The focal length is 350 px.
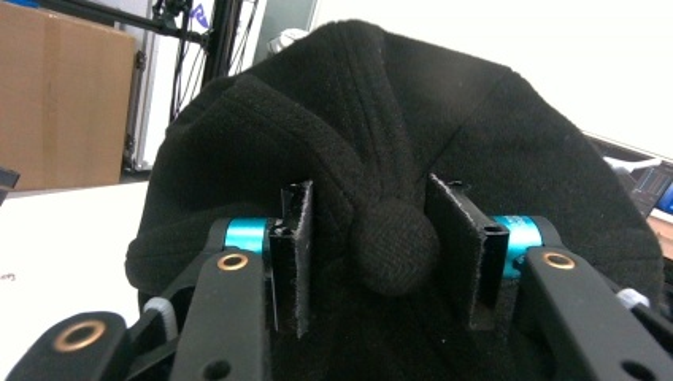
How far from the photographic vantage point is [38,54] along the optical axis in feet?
5.287

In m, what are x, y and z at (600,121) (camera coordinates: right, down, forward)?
(1.680, -0.436, 2.173)

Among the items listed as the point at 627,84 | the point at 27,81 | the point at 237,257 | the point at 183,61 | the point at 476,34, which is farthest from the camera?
the point at 476,34

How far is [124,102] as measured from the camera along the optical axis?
1.983 m

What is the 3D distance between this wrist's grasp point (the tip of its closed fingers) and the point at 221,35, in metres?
1.565

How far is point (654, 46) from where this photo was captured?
6.630ft

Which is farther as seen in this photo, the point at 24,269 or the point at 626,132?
the point at 626,132

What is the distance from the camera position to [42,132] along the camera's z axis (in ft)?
5.668

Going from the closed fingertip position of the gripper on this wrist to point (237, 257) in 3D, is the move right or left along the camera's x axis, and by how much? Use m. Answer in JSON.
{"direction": "left", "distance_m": 0.029}

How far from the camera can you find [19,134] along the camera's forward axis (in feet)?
5.460

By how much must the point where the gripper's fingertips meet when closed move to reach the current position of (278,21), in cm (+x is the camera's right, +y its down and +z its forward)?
(-55.2, -159.7, 312.8)

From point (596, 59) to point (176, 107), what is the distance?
2.467m

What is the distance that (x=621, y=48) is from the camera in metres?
2.096

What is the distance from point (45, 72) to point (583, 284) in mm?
2228

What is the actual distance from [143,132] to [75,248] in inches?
67.78

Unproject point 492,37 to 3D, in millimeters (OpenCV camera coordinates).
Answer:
(1110, -1083, 2430)

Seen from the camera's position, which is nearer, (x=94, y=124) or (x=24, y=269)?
(x=24, y=269)

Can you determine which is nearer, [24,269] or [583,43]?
[24,269]

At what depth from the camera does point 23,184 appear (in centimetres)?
174.4

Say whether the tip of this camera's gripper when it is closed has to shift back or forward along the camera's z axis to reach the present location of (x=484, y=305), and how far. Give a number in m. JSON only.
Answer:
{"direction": "back", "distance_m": 0.035}

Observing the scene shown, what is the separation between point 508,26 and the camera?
2377 millimetres

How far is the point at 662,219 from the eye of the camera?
7.232ft

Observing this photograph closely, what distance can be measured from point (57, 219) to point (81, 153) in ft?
5.164

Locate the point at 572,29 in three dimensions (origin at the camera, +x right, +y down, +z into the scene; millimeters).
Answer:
(1519, -1035, 2203)

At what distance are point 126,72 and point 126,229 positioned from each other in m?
1.651

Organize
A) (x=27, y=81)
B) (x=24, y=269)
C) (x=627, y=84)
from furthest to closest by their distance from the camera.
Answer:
(x=627, y=84)
(x=27, y=81)
(x=24, y=269)

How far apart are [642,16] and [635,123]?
2.038 ft
